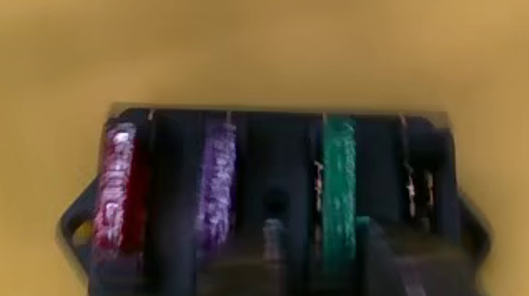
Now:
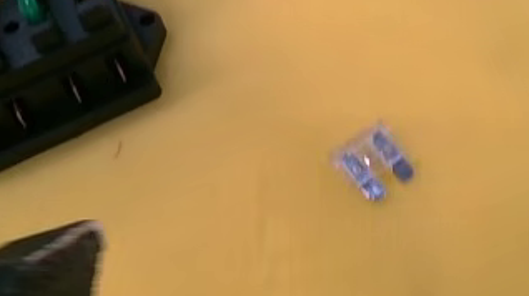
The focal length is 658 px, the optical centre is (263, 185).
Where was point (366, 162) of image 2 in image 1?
out of view
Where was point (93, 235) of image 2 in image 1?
on the gripper
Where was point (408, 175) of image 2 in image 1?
out of view
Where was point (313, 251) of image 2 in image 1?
out of view
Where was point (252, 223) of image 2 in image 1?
out of view
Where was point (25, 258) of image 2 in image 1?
on the gripper
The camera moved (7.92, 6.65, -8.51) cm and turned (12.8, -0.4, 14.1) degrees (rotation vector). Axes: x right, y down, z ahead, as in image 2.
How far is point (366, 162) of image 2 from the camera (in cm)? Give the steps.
In image 1: out of view, so can't triangulate
Depth by eye ≈ 16.7 cm
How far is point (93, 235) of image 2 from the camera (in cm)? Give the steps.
In image 1: it moves with the camera, so can't triangulate
Depth by eye ≈ 10.1 cm
